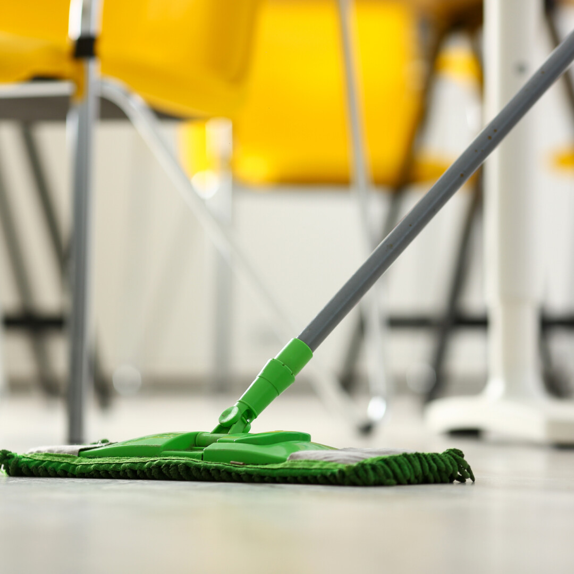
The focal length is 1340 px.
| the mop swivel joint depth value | 1.23 meters. |
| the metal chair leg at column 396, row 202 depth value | 2.47 meters. |
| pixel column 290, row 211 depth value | 3.33 meters. |
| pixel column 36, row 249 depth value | 3.27 meters. |
